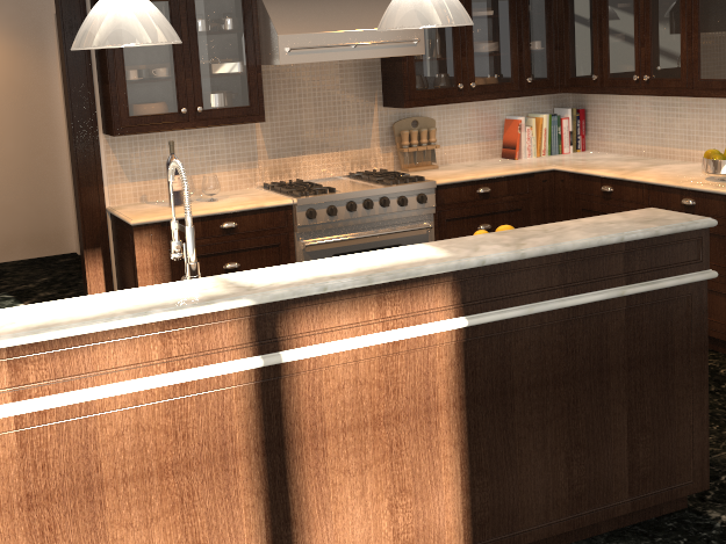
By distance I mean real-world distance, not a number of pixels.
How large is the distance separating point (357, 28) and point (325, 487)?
340 cm

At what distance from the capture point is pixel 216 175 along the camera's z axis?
5901mm

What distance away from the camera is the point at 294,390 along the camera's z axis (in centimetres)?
303

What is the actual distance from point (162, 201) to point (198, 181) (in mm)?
274

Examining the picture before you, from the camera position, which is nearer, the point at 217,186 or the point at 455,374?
the point at 455,374

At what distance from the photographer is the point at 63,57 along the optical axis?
18.8 feet

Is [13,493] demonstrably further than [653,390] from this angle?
No

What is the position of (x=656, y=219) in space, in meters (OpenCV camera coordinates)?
(1.03, -0.19, 3.63)

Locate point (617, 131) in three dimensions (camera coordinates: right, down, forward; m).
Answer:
(1.71, -0.95, 6.91)

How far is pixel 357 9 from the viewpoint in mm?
5940

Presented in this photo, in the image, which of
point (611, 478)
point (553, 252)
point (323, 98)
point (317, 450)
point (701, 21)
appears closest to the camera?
point (317, 450)

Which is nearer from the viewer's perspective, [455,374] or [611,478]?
[455,374]

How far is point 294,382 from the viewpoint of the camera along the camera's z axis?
3027mm

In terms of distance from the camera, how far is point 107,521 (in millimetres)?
2852

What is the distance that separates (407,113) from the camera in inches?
265

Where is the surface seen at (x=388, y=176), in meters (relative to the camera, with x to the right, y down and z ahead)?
(0.16, -0.59, 6.28)

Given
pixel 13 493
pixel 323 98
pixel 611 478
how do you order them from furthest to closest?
pixel 323 98 → pixel 611 478 → pixel 13 493

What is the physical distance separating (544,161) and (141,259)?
2785 mm

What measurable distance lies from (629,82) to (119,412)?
444 centimetres

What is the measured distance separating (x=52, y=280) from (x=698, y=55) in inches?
208

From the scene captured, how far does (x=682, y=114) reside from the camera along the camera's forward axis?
6338 millimetres

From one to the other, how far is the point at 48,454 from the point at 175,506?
0.40 metres

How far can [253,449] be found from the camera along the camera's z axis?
3.01 metres
